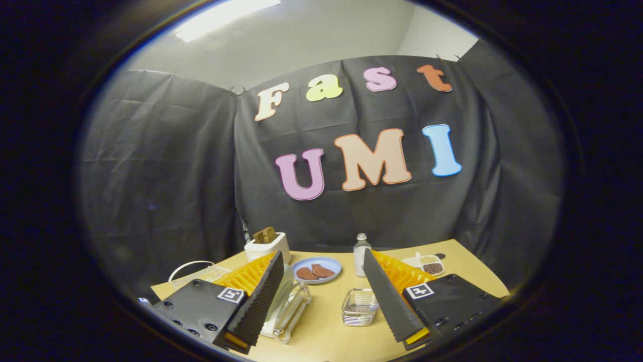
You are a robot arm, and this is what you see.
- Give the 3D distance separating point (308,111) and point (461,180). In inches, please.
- 41.1 in.
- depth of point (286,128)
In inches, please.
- 40.7 in.
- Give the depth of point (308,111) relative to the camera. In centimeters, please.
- 98.5 cm.
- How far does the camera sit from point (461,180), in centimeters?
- 64.7 cm.
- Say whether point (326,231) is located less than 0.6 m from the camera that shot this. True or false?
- False.
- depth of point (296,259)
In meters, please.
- 0.754 m.
